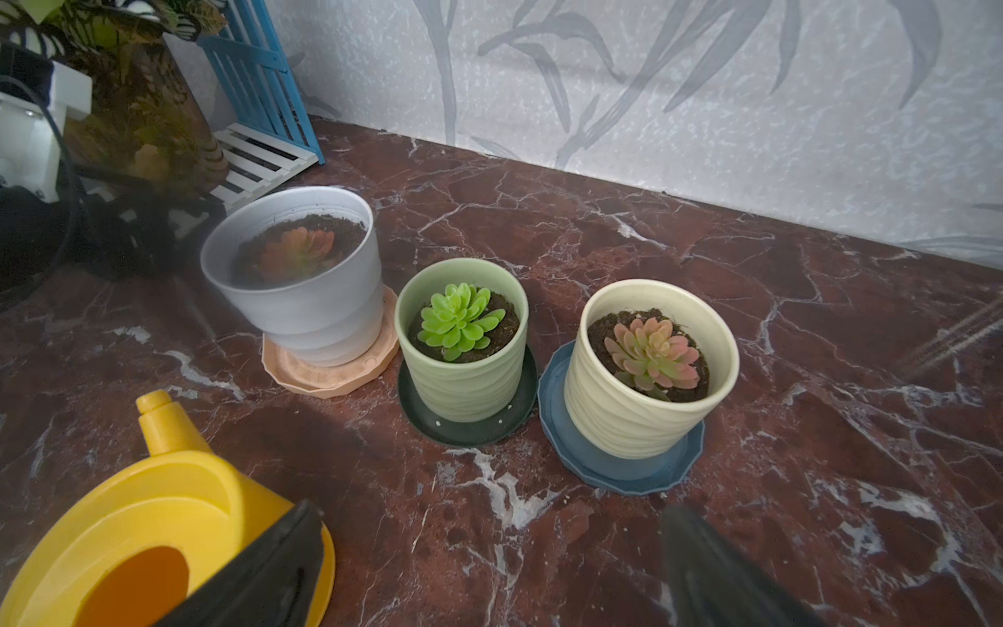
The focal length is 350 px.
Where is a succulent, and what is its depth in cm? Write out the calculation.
Location: (454, 329)
Edge pixels: (439, 346), (485, 288)
Span in pixels = √((485 - 439)² + (346 - 288)²) = 74 px
True span ≈ 5.7 cm
Depth = focal length × true span / span in pixels = 350 × 5.7 / 74 = 27.0 cm
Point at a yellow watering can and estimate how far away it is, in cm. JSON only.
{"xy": [162, 525], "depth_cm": 16.3}
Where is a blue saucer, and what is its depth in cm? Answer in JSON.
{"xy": [632, 477], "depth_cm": 28.0}
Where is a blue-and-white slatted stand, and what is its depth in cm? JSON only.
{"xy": [269, 142], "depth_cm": 58.6}
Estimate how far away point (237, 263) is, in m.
0.298
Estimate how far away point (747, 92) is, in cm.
43.4
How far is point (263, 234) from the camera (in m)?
0.318
